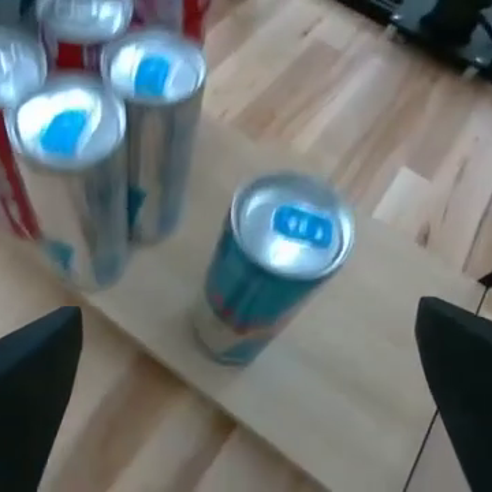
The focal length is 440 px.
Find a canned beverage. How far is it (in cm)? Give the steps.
Pixel: (286, 243)
Edges: (225, 228), (302, 301)
Size in the image = sqrt((302 - 225)^2 + (301 - 228)^2) = 106 px
True size: about 4.6 cm
Distance from the camera = focal length * true size / size in the image = 440 * 4.6 / 106 = 19.1 cm
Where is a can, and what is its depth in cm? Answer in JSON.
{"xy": [155, 70], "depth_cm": 22.1}
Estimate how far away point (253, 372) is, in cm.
29.0
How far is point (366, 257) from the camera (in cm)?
34.5
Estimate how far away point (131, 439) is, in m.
0.300
